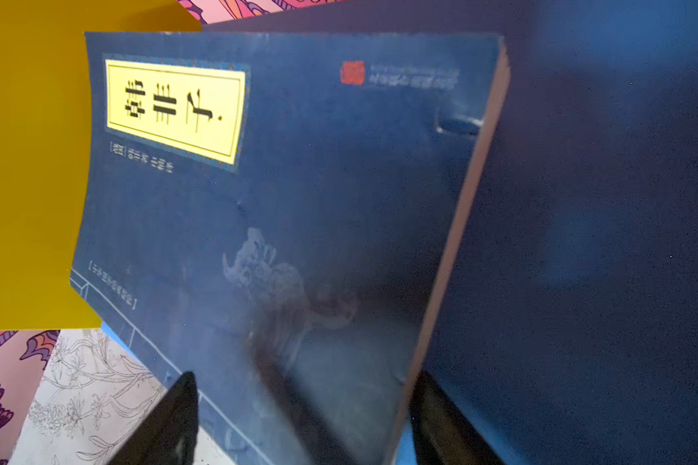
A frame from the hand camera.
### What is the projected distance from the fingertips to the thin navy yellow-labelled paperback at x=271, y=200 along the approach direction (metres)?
Around 0.036 metres

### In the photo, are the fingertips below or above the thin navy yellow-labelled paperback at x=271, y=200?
Below

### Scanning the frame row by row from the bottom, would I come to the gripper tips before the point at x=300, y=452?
No

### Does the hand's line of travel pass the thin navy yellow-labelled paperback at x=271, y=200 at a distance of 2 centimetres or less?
No

